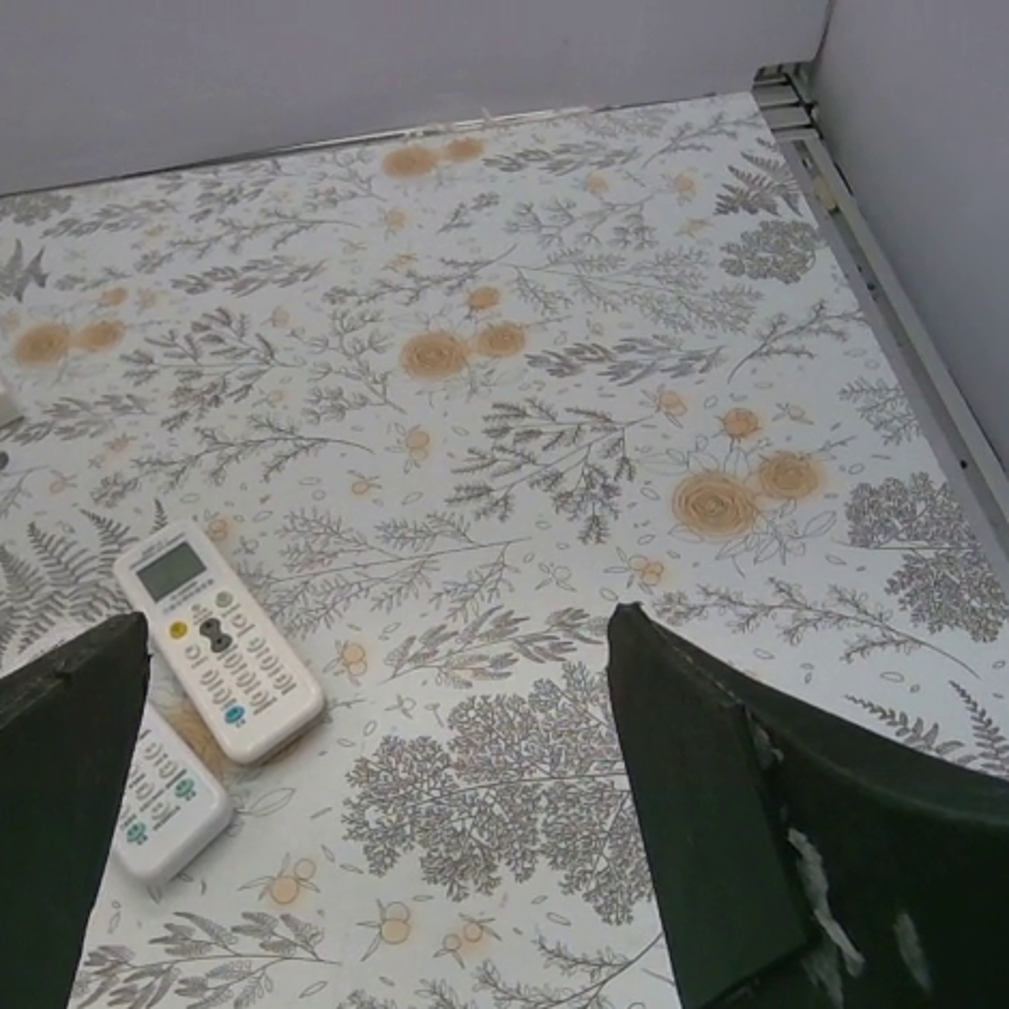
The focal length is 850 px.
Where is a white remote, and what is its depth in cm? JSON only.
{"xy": [247, 685], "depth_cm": 36.9}
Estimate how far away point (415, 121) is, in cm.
65.9
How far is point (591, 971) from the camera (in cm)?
30.9
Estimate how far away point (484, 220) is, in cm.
56.6
